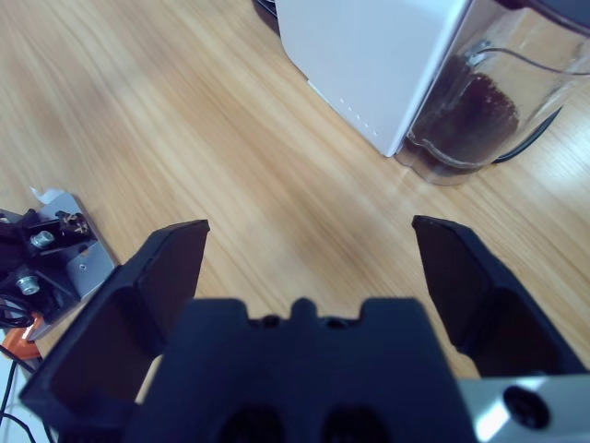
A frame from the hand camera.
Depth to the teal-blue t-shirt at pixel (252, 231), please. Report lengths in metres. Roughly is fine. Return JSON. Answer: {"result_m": null}
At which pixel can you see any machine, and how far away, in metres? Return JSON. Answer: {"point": [369, 55], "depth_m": 0.19}
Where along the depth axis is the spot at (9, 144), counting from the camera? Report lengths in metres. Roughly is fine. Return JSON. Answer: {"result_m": 0.31}
